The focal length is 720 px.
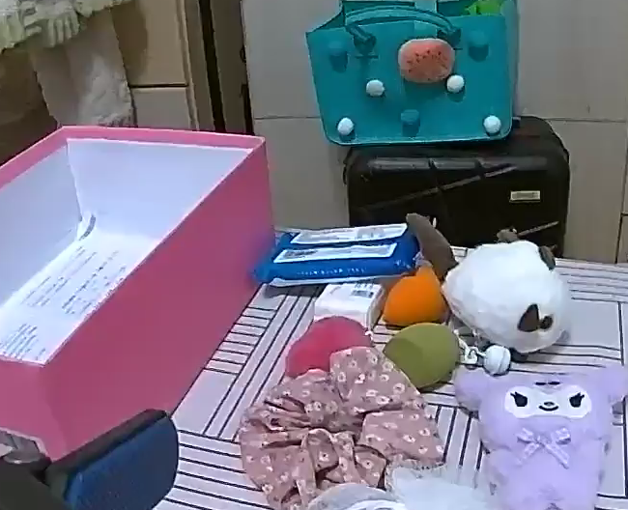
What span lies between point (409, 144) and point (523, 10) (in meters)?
0.312

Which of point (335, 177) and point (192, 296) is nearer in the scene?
point (192, 296)

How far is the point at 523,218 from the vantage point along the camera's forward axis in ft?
3.500

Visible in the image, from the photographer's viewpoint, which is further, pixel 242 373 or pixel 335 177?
pixel 335 177

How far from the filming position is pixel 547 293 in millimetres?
419

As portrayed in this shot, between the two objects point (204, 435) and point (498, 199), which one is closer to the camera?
point (204, 435)

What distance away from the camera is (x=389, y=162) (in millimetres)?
1072

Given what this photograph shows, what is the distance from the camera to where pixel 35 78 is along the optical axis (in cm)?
143.0

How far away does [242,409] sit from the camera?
0.438m

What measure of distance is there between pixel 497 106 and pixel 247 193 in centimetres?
62.5

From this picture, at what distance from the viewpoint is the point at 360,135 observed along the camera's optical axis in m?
1.093

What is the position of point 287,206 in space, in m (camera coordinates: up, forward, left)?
(0.094, 1.389, 0.052)

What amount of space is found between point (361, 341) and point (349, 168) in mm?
690

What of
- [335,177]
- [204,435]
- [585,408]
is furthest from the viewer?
[335,177]

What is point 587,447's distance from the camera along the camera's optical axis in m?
0.343

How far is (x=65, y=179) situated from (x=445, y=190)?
0.620 m

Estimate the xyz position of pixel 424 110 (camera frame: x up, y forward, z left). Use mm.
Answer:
(215, 1047, -162)

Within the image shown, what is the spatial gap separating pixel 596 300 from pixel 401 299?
151 millimetres

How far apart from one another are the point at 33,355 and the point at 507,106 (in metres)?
0.778

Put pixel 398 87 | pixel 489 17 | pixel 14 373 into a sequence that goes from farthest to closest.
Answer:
pixel 398 87, pixel 489 17, pixel 14 373

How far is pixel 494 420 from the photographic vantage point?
0.373 metres

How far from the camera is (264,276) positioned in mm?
525

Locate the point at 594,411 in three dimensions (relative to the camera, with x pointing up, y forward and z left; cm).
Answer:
(-8.6, 36.2, -15.0)
